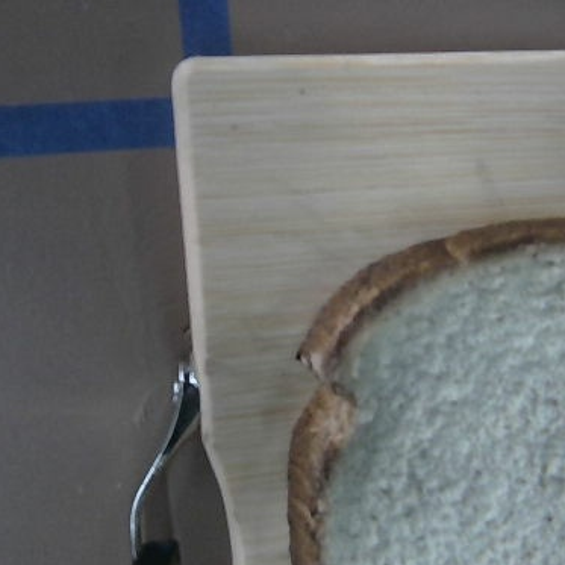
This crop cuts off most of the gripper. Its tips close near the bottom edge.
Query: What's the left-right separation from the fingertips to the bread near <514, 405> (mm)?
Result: 29 right
